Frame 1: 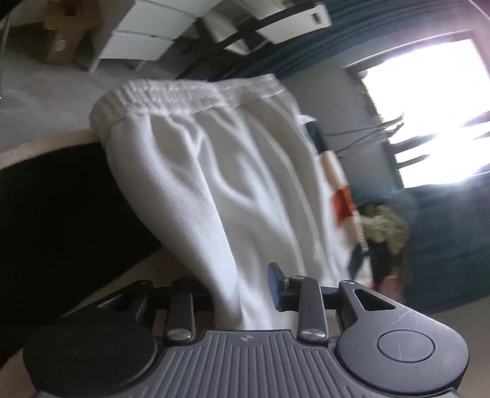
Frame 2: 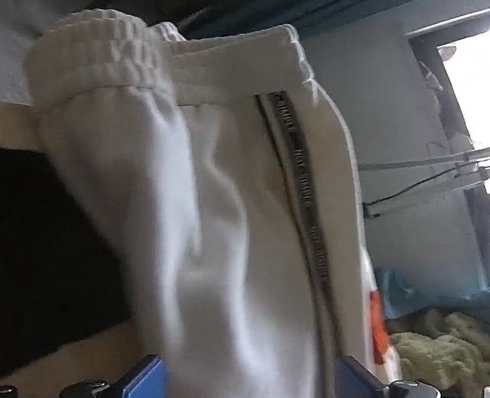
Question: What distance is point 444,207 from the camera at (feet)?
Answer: roughly 5.0 feet

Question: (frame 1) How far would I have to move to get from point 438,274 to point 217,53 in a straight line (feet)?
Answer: roughly 8.1 feet

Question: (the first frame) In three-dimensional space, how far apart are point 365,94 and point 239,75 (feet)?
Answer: roughly 3.3 feet

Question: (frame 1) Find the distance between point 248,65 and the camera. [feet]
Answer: roughly 5.1 feet

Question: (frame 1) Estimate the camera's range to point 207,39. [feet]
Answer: roughly 3.2 feet

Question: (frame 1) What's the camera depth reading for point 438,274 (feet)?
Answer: roughly 5.0 feet

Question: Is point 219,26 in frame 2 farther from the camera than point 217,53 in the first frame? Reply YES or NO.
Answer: YES

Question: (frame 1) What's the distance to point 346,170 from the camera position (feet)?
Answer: roughly 5.6 feet

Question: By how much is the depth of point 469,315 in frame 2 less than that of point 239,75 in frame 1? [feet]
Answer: 0.7 feet

